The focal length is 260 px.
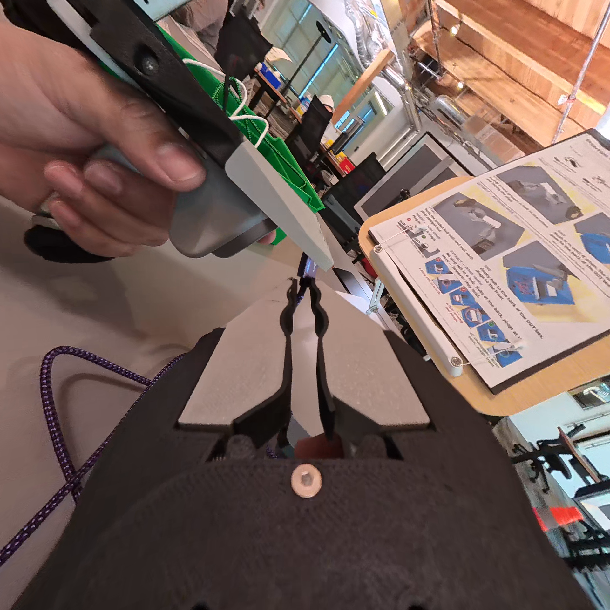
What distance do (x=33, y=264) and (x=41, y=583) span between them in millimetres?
189

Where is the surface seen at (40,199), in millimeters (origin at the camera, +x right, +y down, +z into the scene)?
(-131, -52, 127)

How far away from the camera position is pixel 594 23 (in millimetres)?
2675

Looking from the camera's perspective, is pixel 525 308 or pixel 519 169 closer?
pixel 525 308

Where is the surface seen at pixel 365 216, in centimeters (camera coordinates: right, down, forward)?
(21.4, -31.3, 90.8)

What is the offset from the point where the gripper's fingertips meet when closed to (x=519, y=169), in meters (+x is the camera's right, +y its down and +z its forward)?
(0.359, -0.212, 0.275)

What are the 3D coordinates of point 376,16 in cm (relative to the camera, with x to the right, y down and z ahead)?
(123.2, -494.9, 438.3)

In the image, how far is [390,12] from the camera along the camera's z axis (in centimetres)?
420.7

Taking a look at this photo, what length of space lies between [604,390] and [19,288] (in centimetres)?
768.3

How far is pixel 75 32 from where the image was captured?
0.304ft

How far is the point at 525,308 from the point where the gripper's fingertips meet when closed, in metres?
0.346

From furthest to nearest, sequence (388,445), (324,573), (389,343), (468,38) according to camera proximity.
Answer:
(468,38) > (389,343) > (388,445) > (324,573)

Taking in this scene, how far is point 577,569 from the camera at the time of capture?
1.834 m

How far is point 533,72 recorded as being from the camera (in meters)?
3.710

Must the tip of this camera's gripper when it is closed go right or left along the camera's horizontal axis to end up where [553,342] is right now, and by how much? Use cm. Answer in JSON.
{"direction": "right", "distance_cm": 30.8}

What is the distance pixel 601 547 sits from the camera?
2.953 meters

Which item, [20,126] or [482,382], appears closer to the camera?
[20,126]

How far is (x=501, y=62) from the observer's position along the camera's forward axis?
162.44 inches

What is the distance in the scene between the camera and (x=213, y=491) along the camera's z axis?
0.048 m

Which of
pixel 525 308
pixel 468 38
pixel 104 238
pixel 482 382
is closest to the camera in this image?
pixel 104 238

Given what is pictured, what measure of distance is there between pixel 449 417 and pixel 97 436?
16.7 cm

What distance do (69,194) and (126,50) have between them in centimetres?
6.8

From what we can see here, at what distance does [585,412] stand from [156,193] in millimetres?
7635

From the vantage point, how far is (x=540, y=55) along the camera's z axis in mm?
3041

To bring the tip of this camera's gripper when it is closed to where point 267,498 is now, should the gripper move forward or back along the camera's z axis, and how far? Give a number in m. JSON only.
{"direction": "back", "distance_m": 0.106}

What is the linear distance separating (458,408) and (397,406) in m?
0.016

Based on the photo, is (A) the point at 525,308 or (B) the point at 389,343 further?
(A) the point at 525,308
